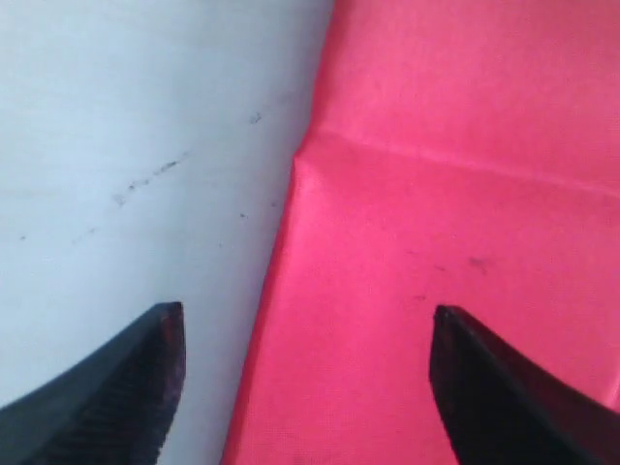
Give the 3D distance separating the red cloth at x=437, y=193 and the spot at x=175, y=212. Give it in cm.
10.2
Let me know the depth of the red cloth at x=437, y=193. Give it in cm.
19.2
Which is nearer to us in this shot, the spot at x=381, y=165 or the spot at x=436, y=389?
spot at x=436, y=389
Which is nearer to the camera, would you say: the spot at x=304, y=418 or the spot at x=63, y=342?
spot at x=63, y=342
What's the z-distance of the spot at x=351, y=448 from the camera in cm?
20.9
